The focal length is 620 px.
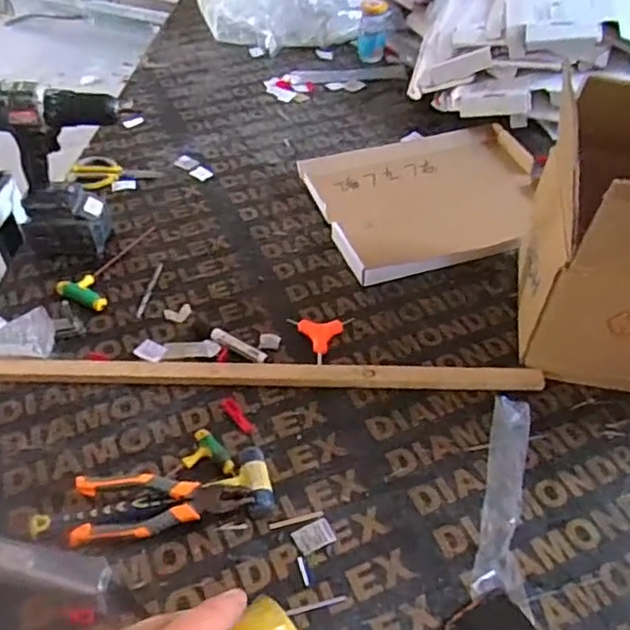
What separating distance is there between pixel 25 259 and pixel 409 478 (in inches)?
26.03

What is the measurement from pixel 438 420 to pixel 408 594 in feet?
0.735

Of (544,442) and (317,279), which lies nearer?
(544,442)

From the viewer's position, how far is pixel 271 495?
68.4cm

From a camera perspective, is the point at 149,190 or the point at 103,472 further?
the point at 149,190

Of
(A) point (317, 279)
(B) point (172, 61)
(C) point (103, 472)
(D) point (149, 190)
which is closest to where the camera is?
(C) point (103, 472)

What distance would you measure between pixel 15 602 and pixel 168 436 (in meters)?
0.236

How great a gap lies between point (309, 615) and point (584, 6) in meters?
1.173

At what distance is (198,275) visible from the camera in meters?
0.978

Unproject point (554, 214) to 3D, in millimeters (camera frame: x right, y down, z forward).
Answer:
(297, -124, 766)

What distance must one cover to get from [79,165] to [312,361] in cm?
66.7

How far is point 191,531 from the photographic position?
67.7cm

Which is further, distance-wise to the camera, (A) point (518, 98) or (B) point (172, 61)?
(B) point (172, 61)

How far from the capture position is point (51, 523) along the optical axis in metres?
0.666

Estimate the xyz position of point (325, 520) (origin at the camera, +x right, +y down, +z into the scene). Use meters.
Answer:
(0.012, 0.229, 0.691)

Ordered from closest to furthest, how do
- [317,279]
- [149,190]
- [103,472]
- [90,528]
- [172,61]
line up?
[90,528]
[103,472]
[317,279]
[149,190]
[172,61]

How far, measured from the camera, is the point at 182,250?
101.8 centimetres

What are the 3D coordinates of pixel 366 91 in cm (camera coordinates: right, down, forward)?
(11.8, -51.3, 142.2)

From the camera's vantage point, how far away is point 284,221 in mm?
1078

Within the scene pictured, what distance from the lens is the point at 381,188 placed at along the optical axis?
3.812 ft

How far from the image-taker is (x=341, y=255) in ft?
3.324

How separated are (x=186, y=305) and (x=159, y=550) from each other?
0.375 m

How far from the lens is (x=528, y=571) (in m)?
0.656
